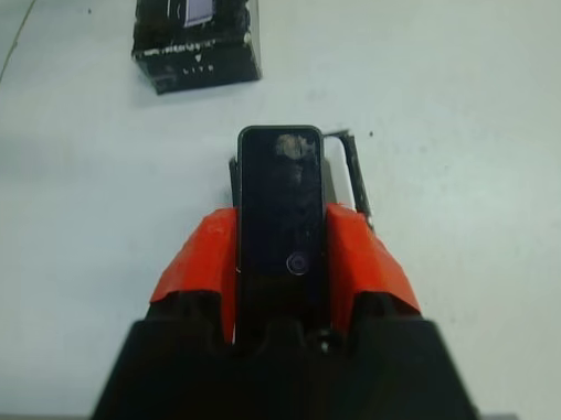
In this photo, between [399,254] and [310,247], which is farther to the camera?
[399,254]

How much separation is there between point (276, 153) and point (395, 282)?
0.198ft

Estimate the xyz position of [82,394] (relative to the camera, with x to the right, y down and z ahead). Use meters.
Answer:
(-0.084, 0.078, 0.131)

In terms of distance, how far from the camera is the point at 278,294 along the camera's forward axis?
0.105 meters

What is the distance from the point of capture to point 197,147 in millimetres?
161

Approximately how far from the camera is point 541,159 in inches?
5.34

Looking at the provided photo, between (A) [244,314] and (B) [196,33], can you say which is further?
(B) [196,33]

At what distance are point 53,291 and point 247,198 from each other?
0.107 metres

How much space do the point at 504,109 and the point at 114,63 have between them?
0.633 feet

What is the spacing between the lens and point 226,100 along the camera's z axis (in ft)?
0.549

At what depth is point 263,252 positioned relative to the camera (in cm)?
10.9

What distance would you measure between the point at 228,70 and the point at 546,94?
139 millimetres

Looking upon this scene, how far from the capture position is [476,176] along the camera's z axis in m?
0.137

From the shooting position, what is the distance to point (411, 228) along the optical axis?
0.442ft

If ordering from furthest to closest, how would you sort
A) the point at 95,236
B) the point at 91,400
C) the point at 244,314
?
the point at 95,236 > the point at 91,400 > the point at 244,314

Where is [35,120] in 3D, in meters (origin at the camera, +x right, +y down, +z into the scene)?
(-0.131, -0.048, 0.181)

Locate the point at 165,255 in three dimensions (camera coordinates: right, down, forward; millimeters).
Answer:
(-51, 20, 145)

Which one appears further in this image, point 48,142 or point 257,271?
point 48,142

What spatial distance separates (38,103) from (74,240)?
8.6 centimetres

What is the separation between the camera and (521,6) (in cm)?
16.1

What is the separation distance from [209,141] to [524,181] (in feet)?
0.446

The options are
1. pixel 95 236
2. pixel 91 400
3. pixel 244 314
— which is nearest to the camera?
pixel 244 314

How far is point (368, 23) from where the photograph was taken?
17.1cm
